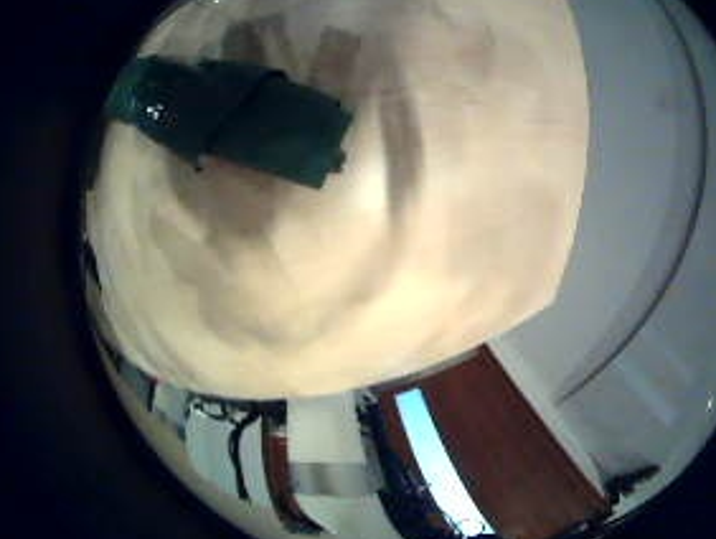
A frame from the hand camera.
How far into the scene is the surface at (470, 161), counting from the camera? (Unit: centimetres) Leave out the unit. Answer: 7.7
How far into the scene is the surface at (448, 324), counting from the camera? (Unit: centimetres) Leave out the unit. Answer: 14.9
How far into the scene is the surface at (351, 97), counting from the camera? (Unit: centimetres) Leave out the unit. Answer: 6.4
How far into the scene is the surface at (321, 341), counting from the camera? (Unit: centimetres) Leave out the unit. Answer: 14.8
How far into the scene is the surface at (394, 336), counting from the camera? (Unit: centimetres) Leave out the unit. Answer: 15.0
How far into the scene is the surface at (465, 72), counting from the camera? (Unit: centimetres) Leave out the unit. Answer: 5.0
